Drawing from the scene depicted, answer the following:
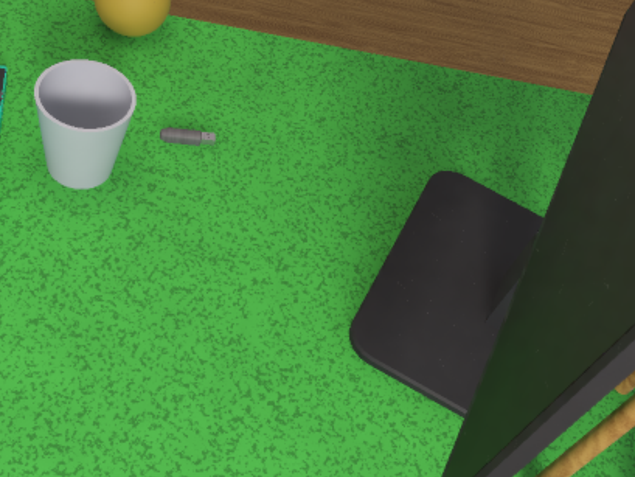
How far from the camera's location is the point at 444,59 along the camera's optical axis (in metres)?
2.302

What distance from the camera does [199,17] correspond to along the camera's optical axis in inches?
84.72

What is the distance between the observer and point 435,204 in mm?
767

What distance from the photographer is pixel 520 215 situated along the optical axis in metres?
0.786

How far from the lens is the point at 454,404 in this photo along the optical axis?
656mm

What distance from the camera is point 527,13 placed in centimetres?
251.7

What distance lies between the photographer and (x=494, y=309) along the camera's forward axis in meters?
0.693

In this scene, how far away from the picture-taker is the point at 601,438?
1.814 ft

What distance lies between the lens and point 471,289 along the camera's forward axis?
2.370 ft

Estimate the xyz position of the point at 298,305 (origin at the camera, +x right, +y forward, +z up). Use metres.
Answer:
(-0.014, 0.682, -0.050)

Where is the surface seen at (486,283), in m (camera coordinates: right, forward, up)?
(0.136, 0.730, -0.036)

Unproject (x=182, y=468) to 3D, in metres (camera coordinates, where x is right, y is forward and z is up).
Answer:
(-0.087, 0.583, -0.149)
